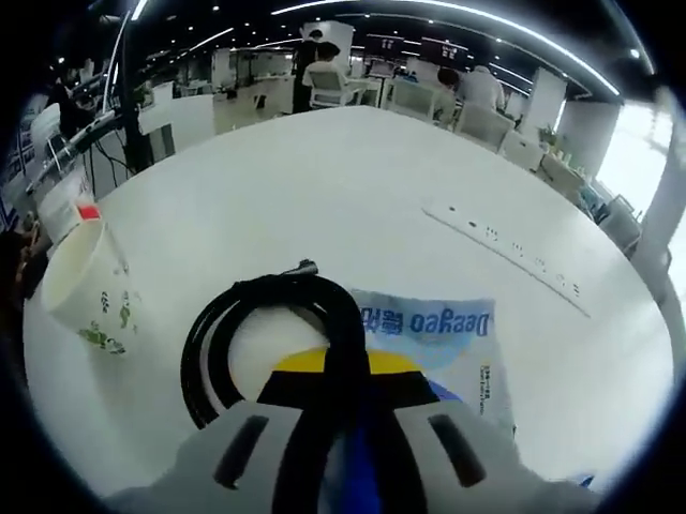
pixel 217,145 depth beyond pixel 249,217	14.6 cm
pixel 191,237 camera distance	18.3 cm
pixel 521,330 camera range	14.9 cm
pixel 214,80 depth (from camera)	324.3 cm
more remote of pixel 188,414 and pixel 367,73	pixel 367,73
